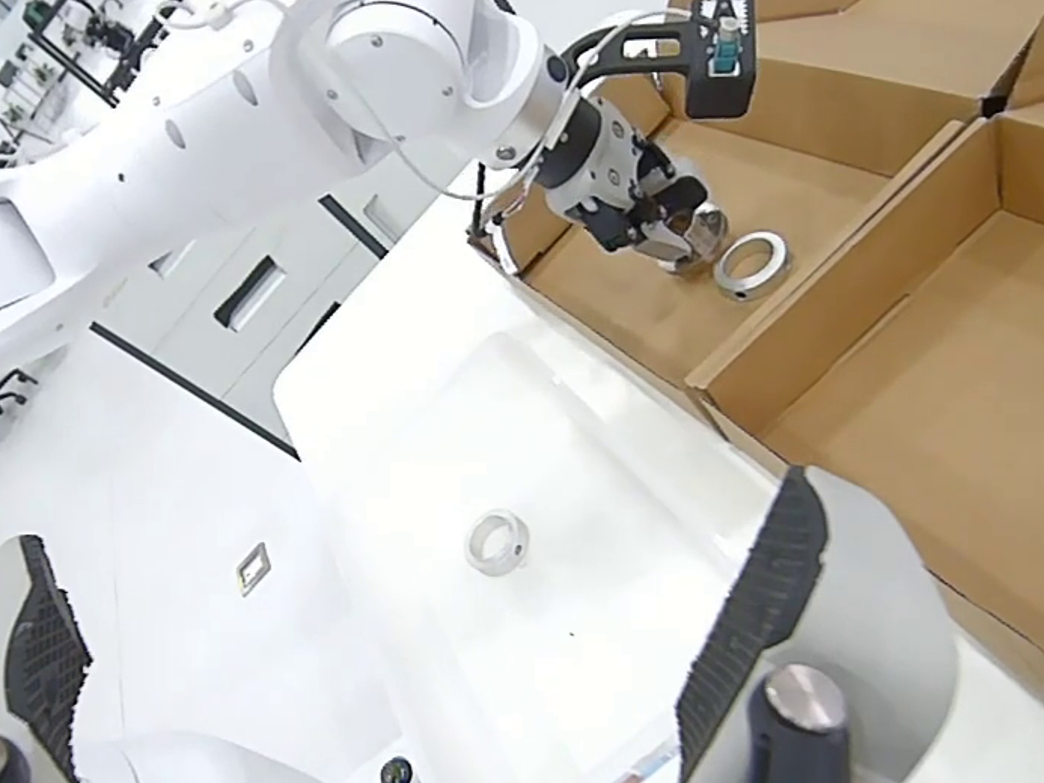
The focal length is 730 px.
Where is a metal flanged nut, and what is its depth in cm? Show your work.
Location: (740, 288)
Opposite edges: (719, 286), (782, 240)
Apparent span = sqrt((782 - 719)^2 + (286 - 240)^2) = 78 px
True span ≈ 5.4 cm
Distance from the camera = focal length * true span / apparent span = 730 * 5.4 / 78 = 50.5 cm
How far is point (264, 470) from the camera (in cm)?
234.6
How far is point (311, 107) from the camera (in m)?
0.381
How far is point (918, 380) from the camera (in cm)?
39.4
